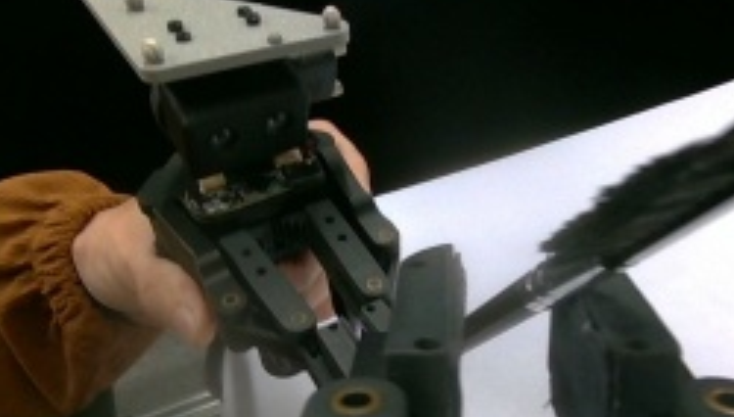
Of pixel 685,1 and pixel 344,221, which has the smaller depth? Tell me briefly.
Pixel 344,221, I think.
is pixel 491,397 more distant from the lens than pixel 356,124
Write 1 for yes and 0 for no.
0
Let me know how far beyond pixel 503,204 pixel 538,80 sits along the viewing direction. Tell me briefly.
Pixel 538,80 is farther by 0.465 m.
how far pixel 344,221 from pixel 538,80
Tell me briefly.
approx 0.790 m
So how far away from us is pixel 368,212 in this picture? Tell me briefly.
Approximately 0.222 m.
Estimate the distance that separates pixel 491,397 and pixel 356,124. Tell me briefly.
Just about 0.654 m.
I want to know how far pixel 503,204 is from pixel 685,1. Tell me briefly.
About 0.657 m apart.
